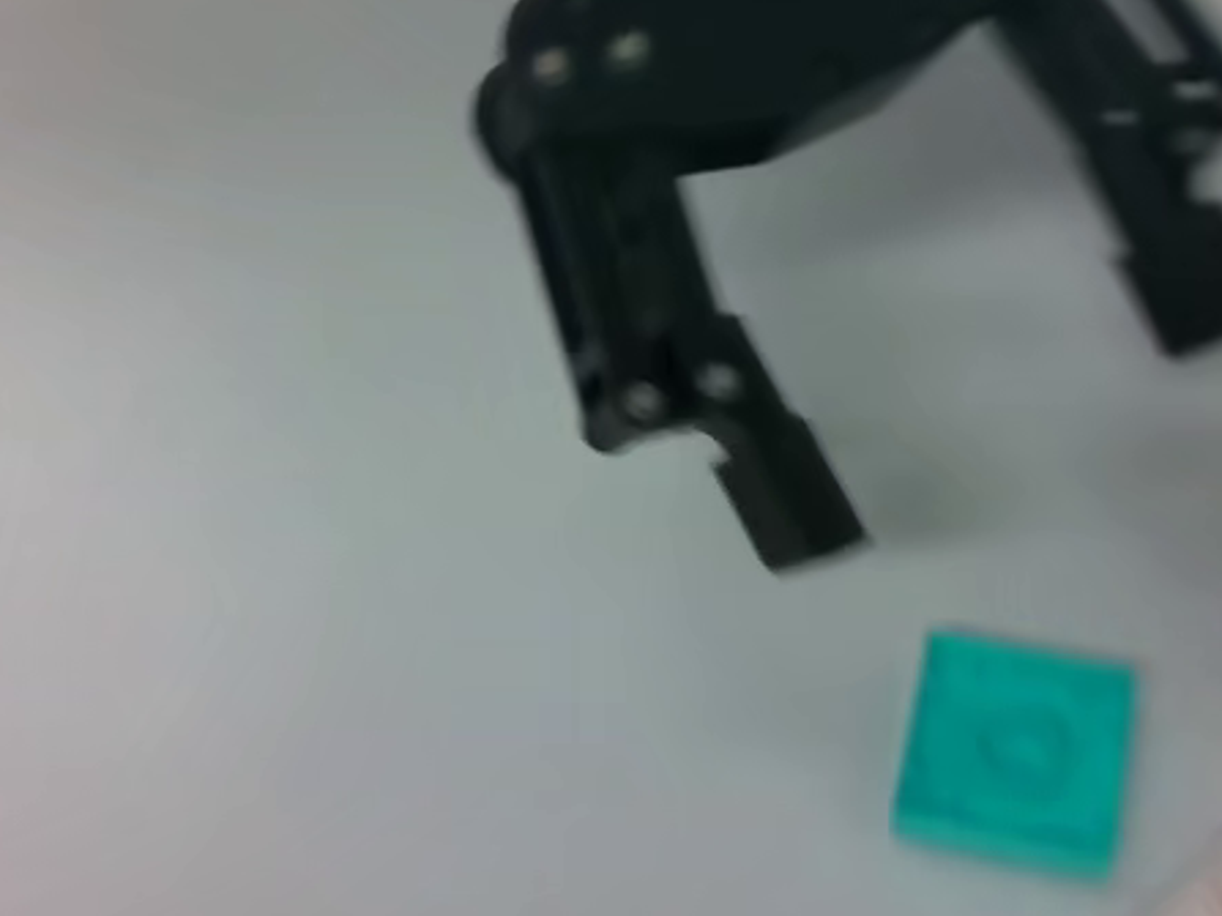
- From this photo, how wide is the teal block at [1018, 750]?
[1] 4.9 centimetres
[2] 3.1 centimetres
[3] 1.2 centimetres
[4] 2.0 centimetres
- 2
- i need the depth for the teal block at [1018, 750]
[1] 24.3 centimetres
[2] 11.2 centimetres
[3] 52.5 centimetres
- 1
